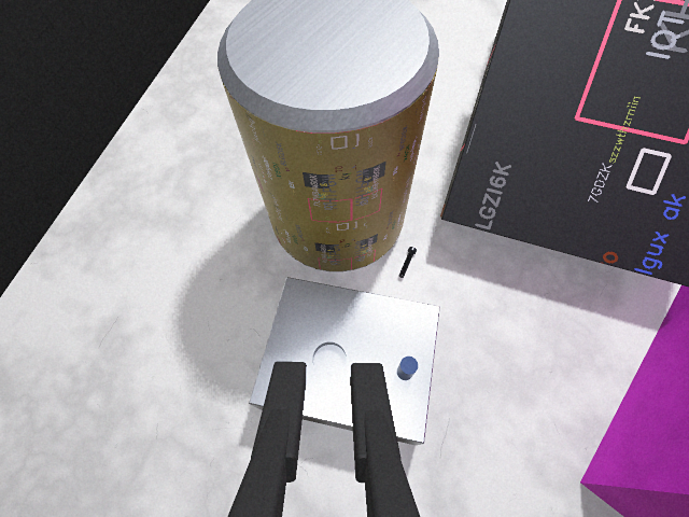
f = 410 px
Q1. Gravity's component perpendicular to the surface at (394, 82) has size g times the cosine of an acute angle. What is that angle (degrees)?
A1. 0

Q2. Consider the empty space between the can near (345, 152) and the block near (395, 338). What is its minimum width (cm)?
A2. 1.5

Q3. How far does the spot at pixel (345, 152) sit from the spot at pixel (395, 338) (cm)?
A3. 8.5

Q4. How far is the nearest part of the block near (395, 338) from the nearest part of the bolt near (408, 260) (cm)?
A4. 2.0

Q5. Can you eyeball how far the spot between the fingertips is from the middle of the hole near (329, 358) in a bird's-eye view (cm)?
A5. 1.6

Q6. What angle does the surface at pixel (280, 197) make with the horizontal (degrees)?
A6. 90

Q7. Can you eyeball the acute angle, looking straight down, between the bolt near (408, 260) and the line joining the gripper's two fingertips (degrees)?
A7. 66

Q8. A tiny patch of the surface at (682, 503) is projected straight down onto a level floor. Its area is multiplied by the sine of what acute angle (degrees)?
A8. 0

